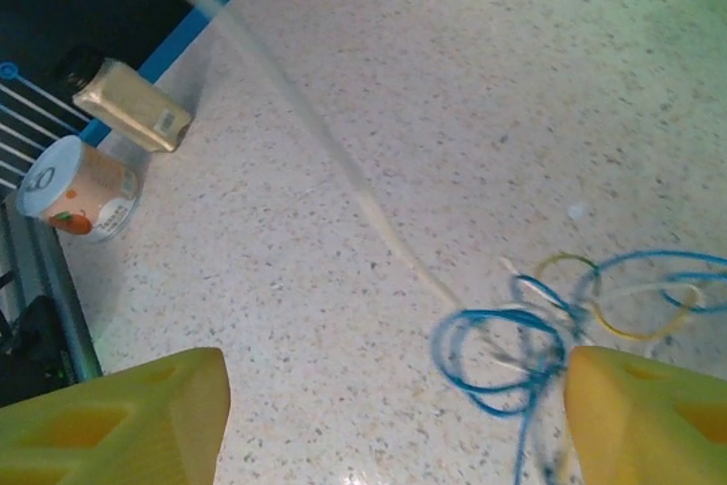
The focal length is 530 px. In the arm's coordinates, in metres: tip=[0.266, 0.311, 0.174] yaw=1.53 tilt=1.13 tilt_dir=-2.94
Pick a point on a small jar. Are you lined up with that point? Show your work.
Small jar: pixel (105, 88)
Going straight down, the gripper lands at: (578, 470)
Offset right in the picture ≈ -0.291 m
Offset up in the picture ≈ 0.271 m
Picture right, in the arm's axes = (cos(yaw), sin(yaw)) = (cos(1.53), sin(1.53)) = (0.041, 0.999)
Picture up, in the arm's axes = (-sin(yaw), cos(yaw)) = (-0.999, 0.041)
Move = offset right × picture right + offset up × picture up = -0.291 × (0.041, 0.999) + 0.271 × (-0.999, 0.041) = (-0.283, -0.280) m
Target = tip + move = (0.266, 0.311) + (-0.283, -0.280) = (-0.017, 0.031) m
Length of the move = √((-0.283)² + (-0.280)²) = 0.398 m
Lined up (within 0.02 m)? 0.398 ≥ 0.02, so no
